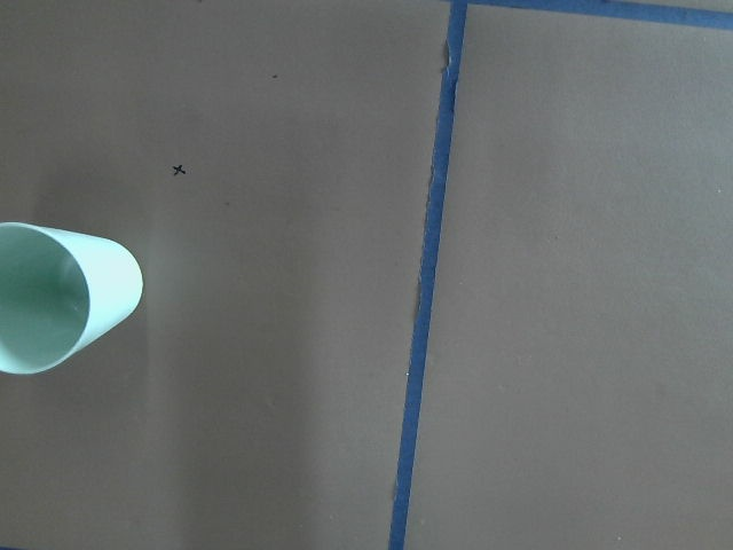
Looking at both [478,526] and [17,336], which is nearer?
[17,336]

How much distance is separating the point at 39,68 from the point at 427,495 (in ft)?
1.216

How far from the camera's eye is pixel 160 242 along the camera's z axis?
13.38 inches

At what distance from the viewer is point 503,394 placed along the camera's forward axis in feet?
1.129

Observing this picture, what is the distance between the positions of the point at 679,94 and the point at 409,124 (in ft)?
0.549

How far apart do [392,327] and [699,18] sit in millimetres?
267

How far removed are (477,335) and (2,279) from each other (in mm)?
281

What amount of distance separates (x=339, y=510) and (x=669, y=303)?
25.3cm

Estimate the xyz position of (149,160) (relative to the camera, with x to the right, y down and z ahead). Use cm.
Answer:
(-13.8, -7.1, 33.5)

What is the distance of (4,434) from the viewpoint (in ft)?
1.157

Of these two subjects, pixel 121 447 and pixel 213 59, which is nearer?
pixel 213 59

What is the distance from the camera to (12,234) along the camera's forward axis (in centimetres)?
26.8

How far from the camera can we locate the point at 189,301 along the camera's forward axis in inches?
13.50

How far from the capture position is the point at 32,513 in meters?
0.357

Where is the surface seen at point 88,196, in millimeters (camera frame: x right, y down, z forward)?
(-178, -49, 338)

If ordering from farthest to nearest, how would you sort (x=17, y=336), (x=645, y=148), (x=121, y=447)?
(x=121, y=447), (x=645, y=148), (x=17, y=336)

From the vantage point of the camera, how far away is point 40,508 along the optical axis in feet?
1.170

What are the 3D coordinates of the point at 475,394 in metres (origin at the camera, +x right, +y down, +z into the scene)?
(0.070, 0.079, 0.345)

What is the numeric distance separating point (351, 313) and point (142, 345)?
0.453 feet

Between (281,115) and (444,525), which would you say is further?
(444,525)

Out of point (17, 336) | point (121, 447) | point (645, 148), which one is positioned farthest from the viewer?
point (121, 447)

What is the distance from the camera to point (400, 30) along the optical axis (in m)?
0.326

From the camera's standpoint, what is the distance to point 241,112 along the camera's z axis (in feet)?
1.088
